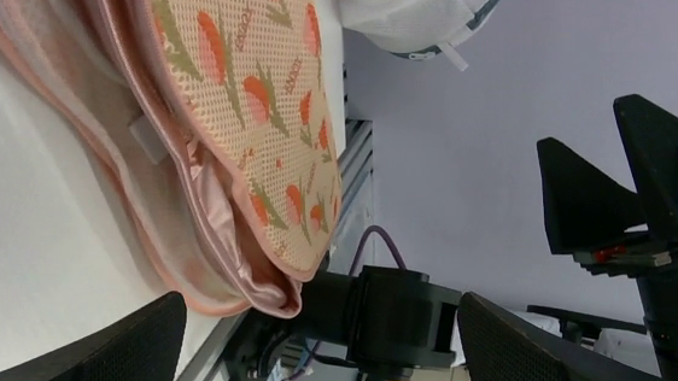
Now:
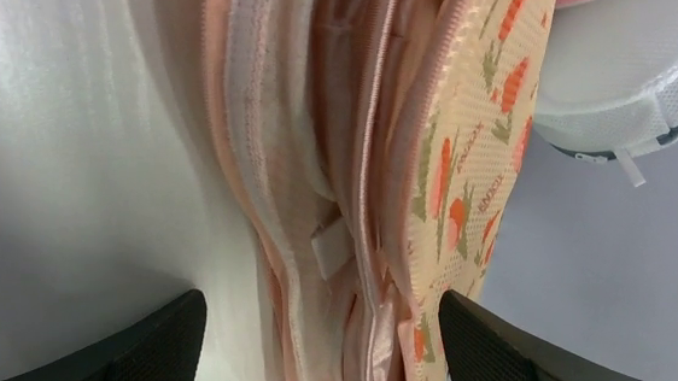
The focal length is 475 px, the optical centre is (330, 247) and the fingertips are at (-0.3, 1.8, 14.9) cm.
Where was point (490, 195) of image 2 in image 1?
[293, 77]
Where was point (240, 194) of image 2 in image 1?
[35, 81]
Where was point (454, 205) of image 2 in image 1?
[248, 81]
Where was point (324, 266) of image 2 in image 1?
[150, 151]
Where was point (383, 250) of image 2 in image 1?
[175, 114]
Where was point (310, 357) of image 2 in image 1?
[166, 235]
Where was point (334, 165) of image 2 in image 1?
[107, 46]
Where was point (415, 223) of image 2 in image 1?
[186, 79]
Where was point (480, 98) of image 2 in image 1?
out of view
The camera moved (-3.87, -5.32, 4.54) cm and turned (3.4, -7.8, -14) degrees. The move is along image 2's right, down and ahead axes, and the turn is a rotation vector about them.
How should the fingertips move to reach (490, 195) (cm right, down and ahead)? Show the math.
Match in image 1: (293, 77)
Lens distortion: small
Corrected for the turn = (293, 77) rotated by (-3.4, 7.8, 14) degrees = (395, 111)
Parallax in x = 395 - 490 = -95 px
Pixels from centre = 395 - 330 = 65 px
Depth = (focal length × move right - pixels from centre × move ahead) / parallax = (475 × (-3.87) - 65 × 4.54) / (-95) = (-1838.25 - 295.1) / (-95) = -2133.35 / (-95) = 22.5 cm
Right of the camera = (x - centre x) × depth / focal length = (490 - 330) × 22.5 / 475 = 7.6 cm
Down from the camera = (y - centre y) × depth / focal length = (195 - 247) × 22.5 / 475 = -2.5 cm
From the fingertips = (right, down, depth) - fingertips = (7.6, -2.5, 22.5) - (-0.3, 1.8, 14.9) = (7.9, -4.3, 7.6) cm
Between the fingers? no
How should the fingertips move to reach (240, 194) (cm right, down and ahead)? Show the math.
Match in image 1: (35, 81)
Lens distortion: small
Corrected for the turn = (35, 81) rotated by (-3.4, 7.8, 14) degrees = (163, 68)
Parallax in y = 68 - 194 = -126 px
Pixels from centre = 68 - 247 = -179 px
Depth = (focal length × move down - pixels from centre × move ahead) / parallax = (475 × (-5.32) - (-179) × 4.54) / (-126) = (-2527 - (-812.66)) / (-126) = -1714.34 / (-126) = 13.6 cm
Right of the camera = (x - centre x) × depth / focal length = (240 - 330) × 13.6 / 475 = -2.6 cm
Down from the camera = (y - centre y) × depth / focal length = (194 - 247) × 13.6 / 475 = -1.5 cm
From the fingertips = (right, down, depth) - fingertips = (-2.6, -1.5, 13.6) - (-0.3, 1.8, 14.9) = (-2.3, -3.3, -1.3) cm
Between the fingers? no
